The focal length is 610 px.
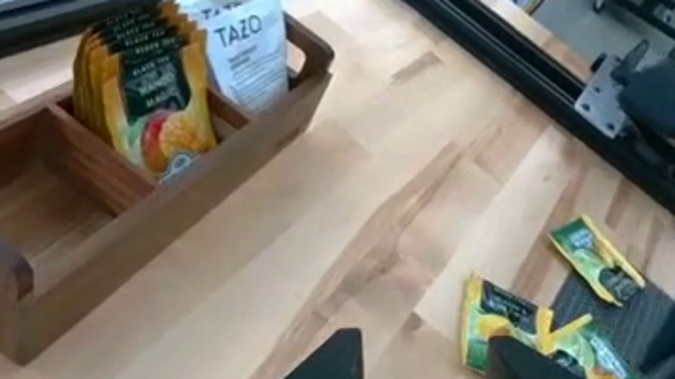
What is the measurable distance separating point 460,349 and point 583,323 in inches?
4.40

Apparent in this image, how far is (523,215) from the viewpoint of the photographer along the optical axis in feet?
1.54

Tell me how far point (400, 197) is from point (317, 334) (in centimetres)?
13.8

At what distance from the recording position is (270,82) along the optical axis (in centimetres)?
38.6

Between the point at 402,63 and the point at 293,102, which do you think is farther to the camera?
the point at 402,63

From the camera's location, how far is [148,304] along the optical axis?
29.9 cm

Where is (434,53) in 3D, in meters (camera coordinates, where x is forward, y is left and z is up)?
(0.583, -0.092, 0.126)

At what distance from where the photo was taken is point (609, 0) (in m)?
3.35

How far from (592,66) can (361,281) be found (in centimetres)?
48.4

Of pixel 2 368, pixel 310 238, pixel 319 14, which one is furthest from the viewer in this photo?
pixel 319 14

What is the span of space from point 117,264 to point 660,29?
3.61m

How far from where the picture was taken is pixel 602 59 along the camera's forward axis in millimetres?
709

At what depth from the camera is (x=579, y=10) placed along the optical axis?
317.6 centimetres

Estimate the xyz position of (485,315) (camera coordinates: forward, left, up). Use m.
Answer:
(0.377, -0.094, -0.080)

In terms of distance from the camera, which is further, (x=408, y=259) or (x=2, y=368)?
(x=408, y=259)

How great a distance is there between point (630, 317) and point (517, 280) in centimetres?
10.2

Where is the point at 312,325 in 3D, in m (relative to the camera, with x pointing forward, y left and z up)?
(0.327, 0.013, -0.074)

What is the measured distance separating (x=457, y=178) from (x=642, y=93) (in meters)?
0.22

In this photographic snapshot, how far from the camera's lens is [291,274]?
345mm

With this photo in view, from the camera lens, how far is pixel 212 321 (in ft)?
1.00

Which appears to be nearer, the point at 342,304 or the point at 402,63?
the point at 342,304

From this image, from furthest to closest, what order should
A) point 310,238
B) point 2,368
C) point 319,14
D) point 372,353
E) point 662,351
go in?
point 319,14 > point 310,238 > point 372,353 > point 2,368 > point 662,351

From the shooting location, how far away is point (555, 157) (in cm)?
55.0
